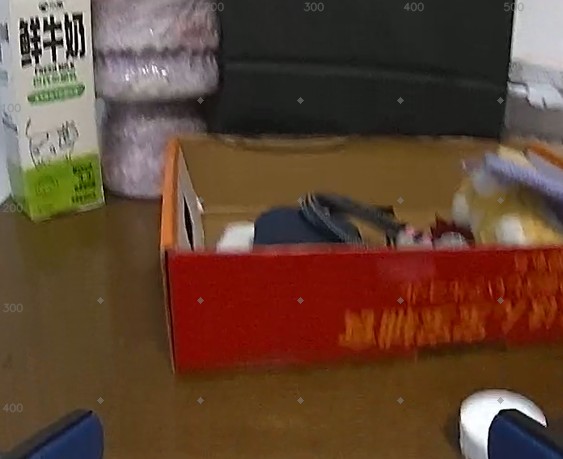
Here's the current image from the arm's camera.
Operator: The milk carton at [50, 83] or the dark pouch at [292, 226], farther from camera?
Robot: The milk carton.
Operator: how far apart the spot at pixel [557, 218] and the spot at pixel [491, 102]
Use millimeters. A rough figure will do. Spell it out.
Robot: One hundred ninety-two millimetres.
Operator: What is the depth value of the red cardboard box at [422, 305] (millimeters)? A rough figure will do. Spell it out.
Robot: Three hundred five millimetres.
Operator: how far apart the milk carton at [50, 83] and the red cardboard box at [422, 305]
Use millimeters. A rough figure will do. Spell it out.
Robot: Three hundred forty-eight millimetres.
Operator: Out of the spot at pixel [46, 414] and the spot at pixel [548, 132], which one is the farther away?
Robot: The spot at pixel [548, 132].
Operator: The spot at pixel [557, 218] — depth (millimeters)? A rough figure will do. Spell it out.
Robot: Three hundred fifty-three millimetres.
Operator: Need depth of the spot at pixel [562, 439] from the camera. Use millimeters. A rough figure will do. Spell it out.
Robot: One hundred eight millimetres.
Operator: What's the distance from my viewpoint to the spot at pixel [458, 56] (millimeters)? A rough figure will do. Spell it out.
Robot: Five hundred one millimetres.
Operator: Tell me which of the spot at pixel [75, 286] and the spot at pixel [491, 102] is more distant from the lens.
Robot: The spot at pixel [491, 102].
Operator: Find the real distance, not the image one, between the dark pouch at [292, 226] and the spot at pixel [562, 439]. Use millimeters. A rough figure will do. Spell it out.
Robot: Two hundred ninety-three millimetres.
